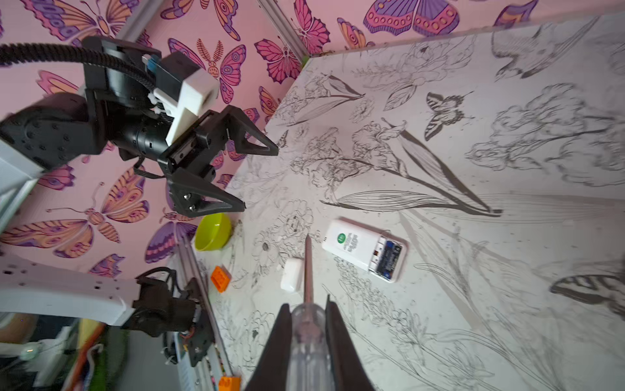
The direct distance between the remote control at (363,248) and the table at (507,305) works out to 16.0 centimetres.
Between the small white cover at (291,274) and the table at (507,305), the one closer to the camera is the table.
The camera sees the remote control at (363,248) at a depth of 32.4 centimetres.
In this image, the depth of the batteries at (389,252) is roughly 30.3 centimetres.
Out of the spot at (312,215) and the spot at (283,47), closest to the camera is the spot at (312,215).
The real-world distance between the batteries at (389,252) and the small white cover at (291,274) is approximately 18.1 centimetres.
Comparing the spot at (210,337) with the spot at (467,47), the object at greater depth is the spot at (210,337).
